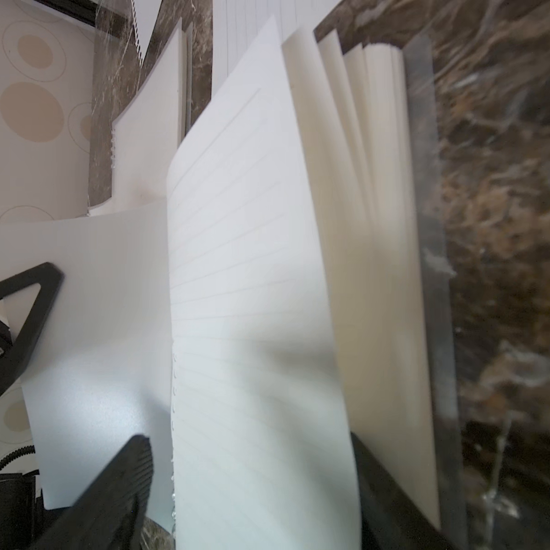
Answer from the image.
Q: lateral offset of the lined page seen at (243, 19) from the end effector's fingertips.
2 mm to the left
From the fingertips, how far forward (along the gripper axis) is the lined page seen at (243, 19)?
about 138 mm
